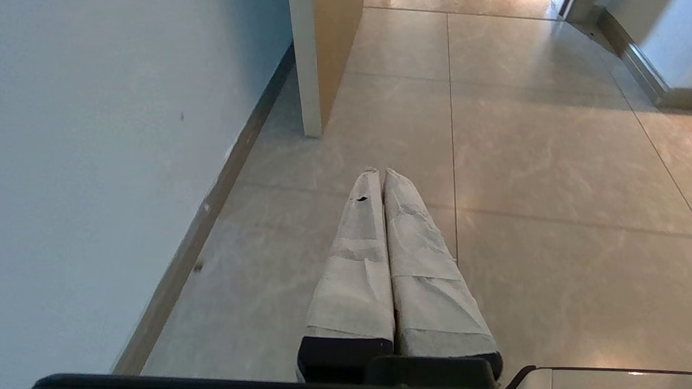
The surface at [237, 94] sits 104.2 centimeters from the camera.
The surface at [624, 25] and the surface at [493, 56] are 57.0 centimeters apart.
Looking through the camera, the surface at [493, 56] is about 154.5 centimeters away.
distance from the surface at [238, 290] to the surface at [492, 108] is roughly 103.0 centimeters
